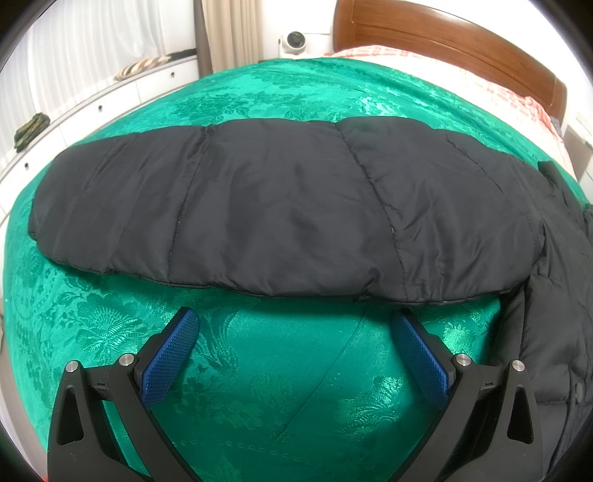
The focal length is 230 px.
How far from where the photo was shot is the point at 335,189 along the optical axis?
114 millimetres

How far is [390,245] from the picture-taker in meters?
0.093

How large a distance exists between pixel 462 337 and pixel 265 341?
97mm

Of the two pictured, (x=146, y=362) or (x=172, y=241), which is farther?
(x=172, y=241)

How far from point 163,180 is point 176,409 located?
127mm

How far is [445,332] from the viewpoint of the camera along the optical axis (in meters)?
0.088

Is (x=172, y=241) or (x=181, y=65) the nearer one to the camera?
(x=172, y=241)

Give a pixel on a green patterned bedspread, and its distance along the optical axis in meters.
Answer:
(282, 370), 0.082 meters

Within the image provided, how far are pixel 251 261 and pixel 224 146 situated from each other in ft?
0.313

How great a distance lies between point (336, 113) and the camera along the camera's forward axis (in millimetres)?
243

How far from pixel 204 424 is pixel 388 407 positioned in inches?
3.00

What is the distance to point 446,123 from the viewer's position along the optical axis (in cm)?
28.0

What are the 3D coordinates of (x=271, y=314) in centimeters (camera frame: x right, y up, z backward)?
(-1.0, -3.1, -9.6)

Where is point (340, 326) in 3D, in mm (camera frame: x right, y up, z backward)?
(19, -35, -92)

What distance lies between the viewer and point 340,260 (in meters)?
0.088

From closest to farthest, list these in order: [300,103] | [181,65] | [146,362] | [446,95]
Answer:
[146,362]
[300,103]
[446,95]
[181,65]

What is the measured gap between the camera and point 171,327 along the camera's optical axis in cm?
8.0

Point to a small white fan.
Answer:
(294, 40)

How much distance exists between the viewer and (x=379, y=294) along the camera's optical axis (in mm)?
85
